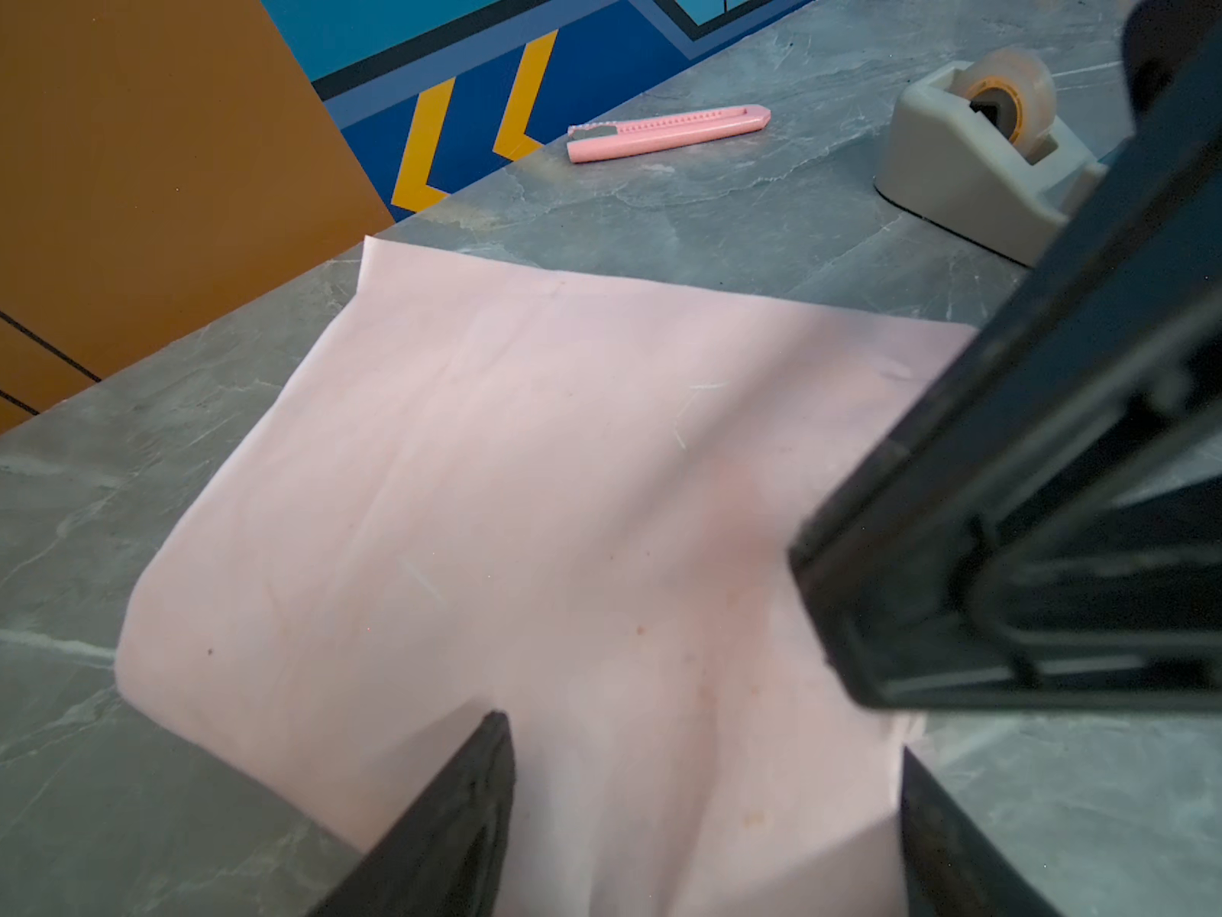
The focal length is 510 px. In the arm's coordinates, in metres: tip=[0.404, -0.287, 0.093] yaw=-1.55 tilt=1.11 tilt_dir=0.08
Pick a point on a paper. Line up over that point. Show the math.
Paper: at (515, 494)
Going straight down, the gripper lands at: (679, 747)
Offset right in the image ~ -0.040 m
Offset up in the image ~ 0.053 m
Image right, in the arm's axes = (cos(yaw), sin(yaw)) = (cos(-1.55), sin(-1.55)) = (0.021, -1.000)
Image up, in the arm's axes = (-sin(yaw), cos(yaw)) = (1.000, 0.021)
Move = offset right * image right + offset up * image up = -0.040 * (0.021, -1.000) + 0.053 * (1.000, 0.021) = (0.052, 0.041) m
New position = tip + move = (0.404, -0.287) + (0.052, 0.041) = (0.456, -0.246) m
Distance to move = sqrt(0.052**2 + 0.041**2) = 0.066 m
Lined up already (within 0.02 m)? 0.066 >= 0.02, so no
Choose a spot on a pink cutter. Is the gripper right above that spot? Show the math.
Pink cutter: at (612, 138)
Going straight down, the gripper lands at: (679, 747)
Offset right in the image ~ -0.050 m
Offset up in the image ~ 0.357 m
Image right, in the arm's axes = (cos(yaw), sin(yaw)) = (cos(-1.55), sin(-1.55)) = (0.021, -1.000)
Image up, in the arm's axes = (-sin(yaw), cos(yaw)) = (1.000, 0.021)
Move = offset right * image right + offset up * image up = -0.050 * (0.021, -1.000) + 0.357 * (1.000, 0.021) = (0.356, 0.057) m
New position = tip + move = (0.404, -0.287) + (0.356, 0.057) = (0.760, -0.230) m
Distance to move = sqrt(0.356**2 + 0.057**2) = 0.361 m
Lined up (within 0.02 m)? 0.361 >= 0.02, so no
